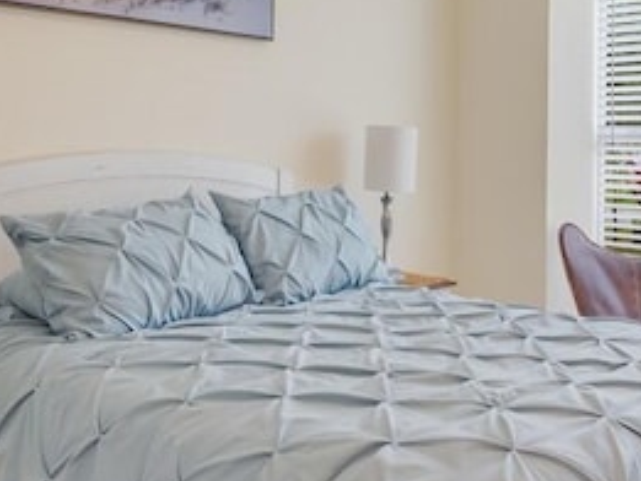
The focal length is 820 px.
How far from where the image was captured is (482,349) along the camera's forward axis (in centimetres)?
206

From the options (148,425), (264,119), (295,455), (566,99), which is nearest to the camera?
(295,455)

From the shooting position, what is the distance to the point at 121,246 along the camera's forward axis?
2.43 meters

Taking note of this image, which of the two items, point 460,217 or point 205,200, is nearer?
point 205,200

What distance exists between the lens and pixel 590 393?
1675mm

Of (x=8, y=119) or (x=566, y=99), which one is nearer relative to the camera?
(x=8, y=119)

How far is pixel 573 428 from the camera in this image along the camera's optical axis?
1502mm

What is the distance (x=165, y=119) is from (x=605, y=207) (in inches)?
94.1

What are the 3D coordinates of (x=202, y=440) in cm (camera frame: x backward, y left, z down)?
(-159, 21, 36)

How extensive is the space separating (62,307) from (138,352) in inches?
13.4

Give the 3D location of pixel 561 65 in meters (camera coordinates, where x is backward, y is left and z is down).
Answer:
(-4.05, -1.25, -0.91)

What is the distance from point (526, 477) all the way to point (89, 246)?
4.93ft

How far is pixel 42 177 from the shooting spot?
2768mm

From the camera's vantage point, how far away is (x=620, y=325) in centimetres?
229

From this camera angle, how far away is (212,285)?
2.55 metres

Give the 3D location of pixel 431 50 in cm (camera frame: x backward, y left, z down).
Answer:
(-421, -59, -101)

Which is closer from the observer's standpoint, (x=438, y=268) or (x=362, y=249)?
(x=362, y=249)

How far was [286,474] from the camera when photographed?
141cm

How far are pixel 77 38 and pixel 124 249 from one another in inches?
35.0

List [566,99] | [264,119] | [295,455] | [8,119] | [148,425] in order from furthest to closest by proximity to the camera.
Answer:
[566,99] > [264,119] > [8,119] > [148,425] > [295,455]

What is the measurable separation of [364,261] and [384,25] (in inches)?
58.9

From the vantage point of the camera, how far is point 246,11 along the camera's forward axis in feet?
10.9

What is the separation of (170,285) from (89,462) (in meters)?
0.74
